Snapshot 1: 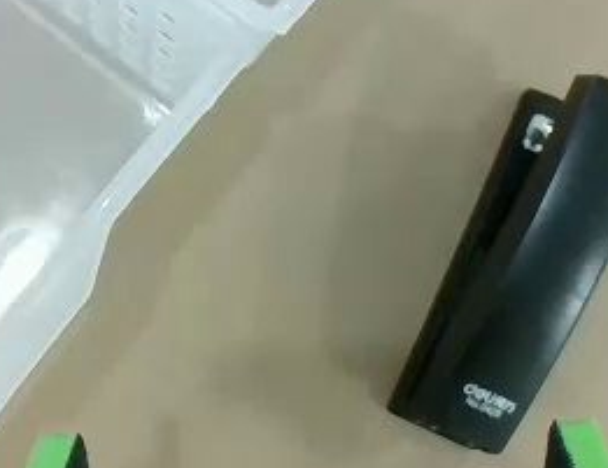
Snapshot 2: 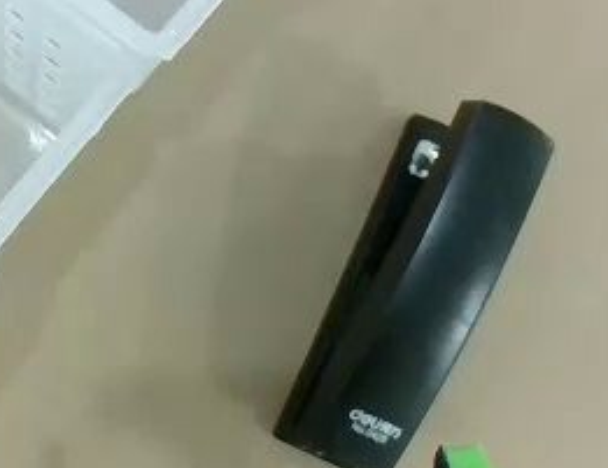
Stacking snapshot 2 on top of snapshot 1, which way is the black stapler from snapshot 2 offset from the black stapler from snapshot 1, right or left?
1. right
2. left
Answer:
2
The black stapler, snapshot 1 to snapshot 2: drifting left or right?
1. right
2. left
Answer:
2
